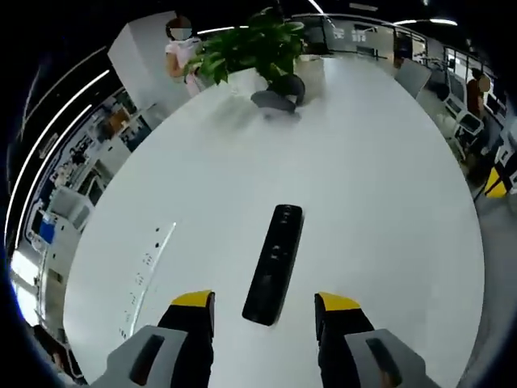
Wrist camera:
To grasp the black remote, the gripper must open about 1.6 in.
